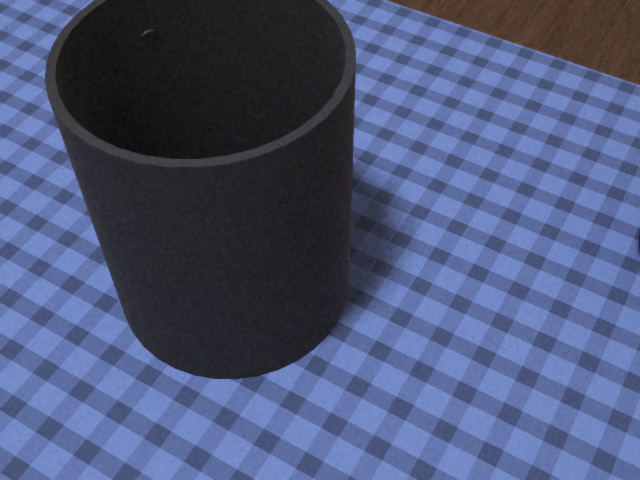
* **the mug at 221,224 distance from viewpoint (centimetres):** 23.6
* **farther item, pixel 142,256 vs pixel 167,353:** pixel 167,353
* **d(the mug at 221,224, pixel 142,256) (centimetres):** 3.4
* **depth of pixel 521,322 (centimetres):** 32.0
